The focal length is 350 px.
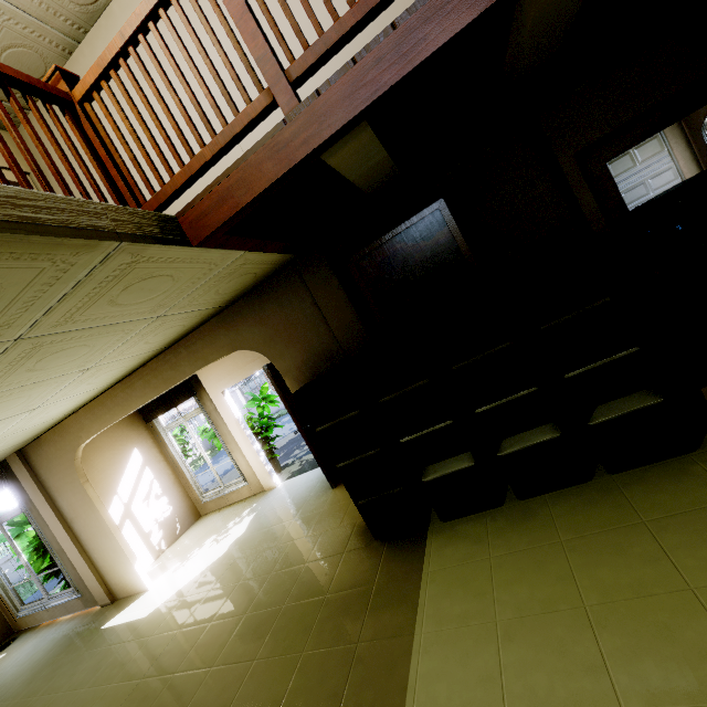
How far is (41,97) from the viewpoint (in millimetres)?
1896

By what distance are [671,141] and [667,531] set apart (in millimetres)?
8429

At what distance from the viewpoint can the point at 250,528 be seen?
5512mm

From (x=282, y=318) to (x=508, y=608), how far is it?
9.65 ft

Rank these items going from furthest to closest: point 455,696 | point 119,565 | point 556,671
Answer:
point 119,565 > point 455,696 > point 556,671

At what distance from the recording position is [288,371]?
3.75 metres

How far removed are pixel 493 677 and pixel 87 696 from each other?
4.22 meters

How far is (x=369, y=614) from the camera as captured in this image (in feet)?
8.77

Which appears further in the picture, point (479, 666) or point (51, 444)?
point (51, 444)

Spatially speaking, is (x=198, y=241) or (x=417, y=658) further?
(x=417, y=658)

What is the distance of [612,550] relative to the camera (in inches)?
84.9

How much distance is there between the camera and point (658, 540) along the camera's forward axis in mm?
2068

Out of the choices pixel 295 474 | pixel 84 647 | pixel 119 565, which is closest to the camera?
pixel 84 647

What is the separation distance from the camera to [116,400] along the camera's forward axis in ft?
15.0

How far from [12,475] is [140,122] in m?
6.48

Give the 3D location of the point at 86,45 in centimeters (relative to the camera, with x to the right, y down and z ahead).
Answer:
(-269, -311, 357)

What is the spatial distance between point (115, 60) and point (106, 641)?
20.1 ft

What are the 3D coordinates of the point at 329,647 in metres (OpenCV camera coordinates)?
(-0.17, 2.15, 2.58)

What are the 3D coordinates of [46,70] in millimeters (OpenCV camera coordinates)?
(-3166, -2926, 3650)

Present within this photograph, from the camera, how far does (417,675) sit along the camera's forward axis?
2066 mm

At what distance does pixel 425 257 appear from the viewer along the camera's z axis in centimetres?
304

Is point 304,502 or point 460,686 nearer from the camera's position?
point 460,686

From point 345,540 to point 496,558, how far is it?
1759mm
